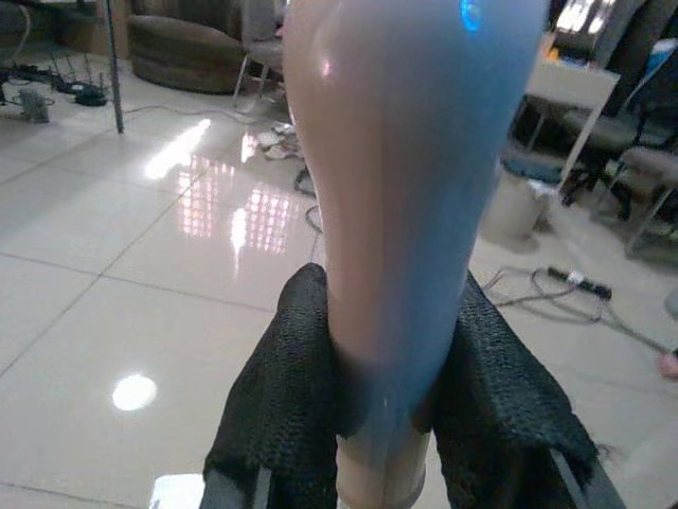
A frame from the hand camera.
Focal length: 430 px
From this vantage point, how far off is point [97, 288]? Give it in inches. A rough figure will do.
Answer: 41 inches.
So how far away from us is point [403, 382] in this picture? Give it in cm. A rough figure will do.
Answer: 7 centimetres.
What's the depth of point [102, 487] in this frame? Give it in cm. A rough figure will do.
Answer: 69 centimetres.
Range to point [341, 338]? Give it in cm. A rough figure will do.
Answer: 7 centimetres.
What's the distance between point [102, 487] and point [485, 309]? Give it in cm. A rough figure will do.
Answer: 82 centimetres.
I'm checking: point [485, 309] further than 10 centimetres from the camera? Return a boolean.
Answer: False
